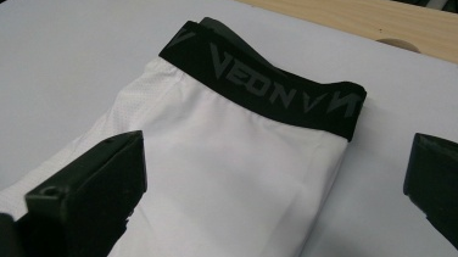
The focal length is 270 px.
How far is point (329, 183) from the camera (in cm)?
15.6
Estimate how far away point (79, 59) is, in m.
0.289
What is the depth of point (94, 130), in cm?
20.4
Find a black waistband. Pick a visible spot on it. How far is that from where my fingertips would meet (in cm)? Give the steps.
Where the fingertips would meet: at (269, 134), depth ~ 11.2 cm
Black waistband: at (206, 50), depth ~ 18.6 cm
Ahead = object depth - fingertip depth = 18.6 - 11.2 = 7.4 cm
Right of the fingertips ~ -3.8 cm
Down from the fingertips ~ -5.5 cm
Distance = sqrt(ahead**2 + right**2 + down**2) = sqrt(7.4**2 + (-3.8)**2 + (-5.5)**2) = 10.0 cm
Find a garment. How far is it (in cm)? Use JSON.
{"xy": [247, 127], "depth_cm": 17.7}
